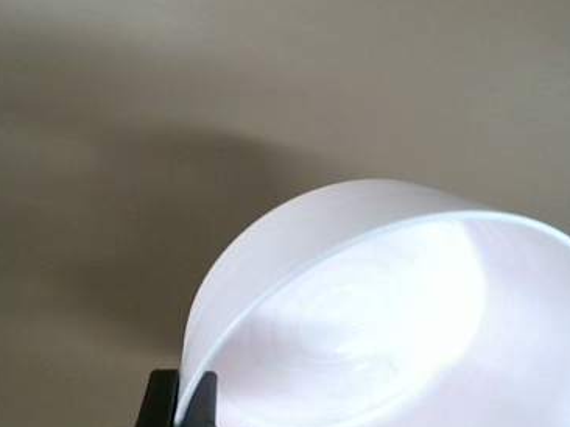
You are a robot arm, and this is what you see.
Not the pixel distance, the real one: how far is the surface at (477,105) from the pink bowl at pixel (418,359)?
176 millimetres
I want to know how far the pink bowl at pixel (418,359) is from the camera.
199 millimetres
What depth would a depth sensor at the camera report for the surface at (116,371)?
314 millimetres
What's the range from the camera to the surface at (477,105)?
328 millimetres
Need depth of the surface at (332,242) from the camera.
125 millimetres
